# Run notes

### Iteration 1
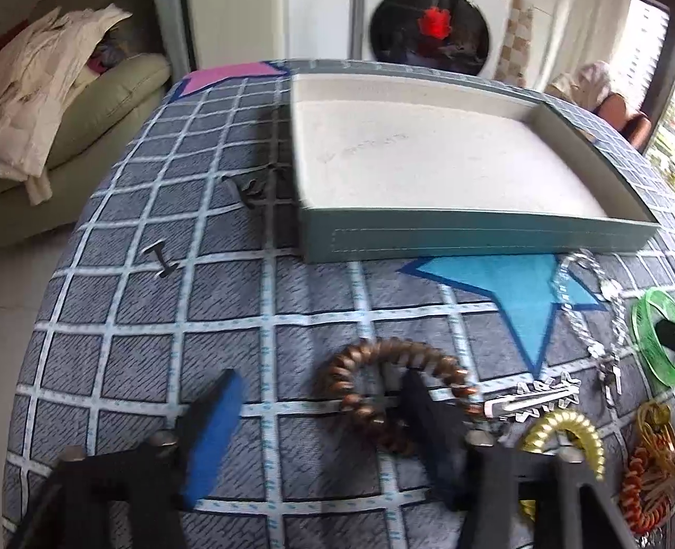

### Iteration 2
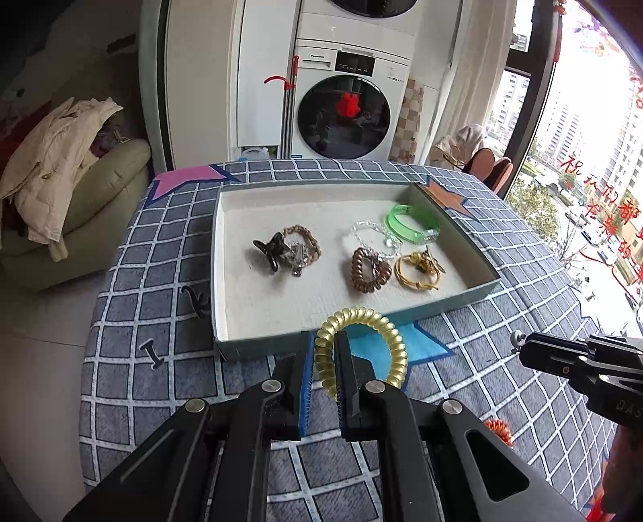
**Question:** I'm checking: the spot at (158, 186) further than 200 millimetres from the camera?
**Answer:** yes

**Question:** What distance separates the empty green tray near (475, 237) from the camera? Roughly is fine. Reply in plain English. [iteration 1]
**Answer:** The distance from the camera to the empty green tray near (475, 237) comes out to 153 millimetres.

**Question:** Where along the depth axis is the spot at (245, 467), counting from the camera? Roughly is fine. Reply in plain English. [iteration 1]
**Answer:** From where the picture was taken, the spot at (245, 467) is about 101 millimetres away.

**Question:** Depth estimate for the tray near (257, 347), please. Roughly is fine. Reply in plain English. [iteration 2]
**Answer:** The tray near (257, 347) sits 166 millimetres from the camera.

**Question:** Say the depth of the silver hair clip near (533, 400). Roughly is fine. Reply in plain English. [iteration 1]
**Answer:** The camera sees the silver hair clip near (533, 400) at a depth of 117 millimetres.

